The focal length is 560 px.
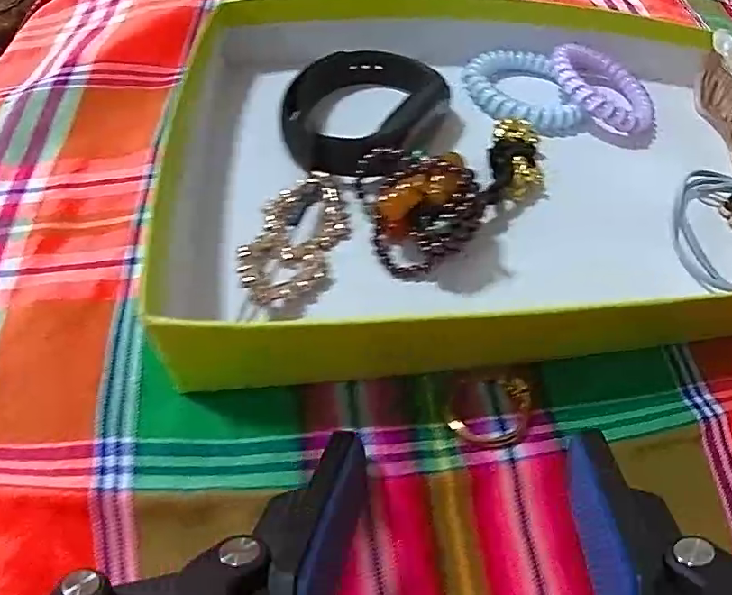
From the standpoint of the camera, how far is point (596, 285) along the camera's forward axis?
0.16m

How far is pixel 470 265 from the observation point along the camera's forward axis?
0.16 meters

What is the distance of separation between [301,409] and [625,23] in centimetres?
21.3

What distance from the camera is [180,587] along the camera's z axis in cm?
7.1

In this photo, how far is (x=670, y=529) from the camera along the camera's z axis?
0.08 metres

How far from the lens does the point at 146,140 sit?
0.19 meters

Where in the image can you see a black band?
(364, 115)

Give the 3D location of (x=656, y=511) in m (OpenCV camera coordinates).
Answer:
(0.049, 0.037, 0.081)

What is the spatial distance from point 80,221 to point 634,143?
0.21 metres

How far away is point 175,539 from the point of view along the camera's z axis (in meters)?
0.12

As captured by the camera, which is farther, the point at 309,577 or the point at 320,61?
the point at 320,61

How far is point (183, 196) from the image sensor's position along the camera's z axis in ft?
0.51

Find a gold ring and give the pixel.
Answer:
[490, 408]

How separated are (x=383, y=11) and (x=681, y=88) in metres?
0.15

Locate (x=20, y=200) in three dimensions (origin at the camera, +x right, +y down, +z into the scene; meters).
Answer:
(-0.128, -0.034, 0.172)

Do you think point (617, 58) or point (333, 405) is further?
point (617, 58)

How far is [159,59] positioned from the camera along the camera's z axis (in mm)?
217

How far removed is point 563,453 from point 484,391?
0.03 metres

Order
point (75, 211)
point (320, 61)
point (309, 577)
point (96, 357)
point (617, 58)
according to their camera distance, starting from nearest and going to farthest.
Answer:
1. point (309, 577)
2. point (96, 357)
3. point (75, 211)
4. point (320, 61)
5. point (617, 58)

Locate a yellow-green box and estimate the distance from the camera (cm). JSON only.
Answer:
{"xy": [472, 334], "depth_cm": 12.3}
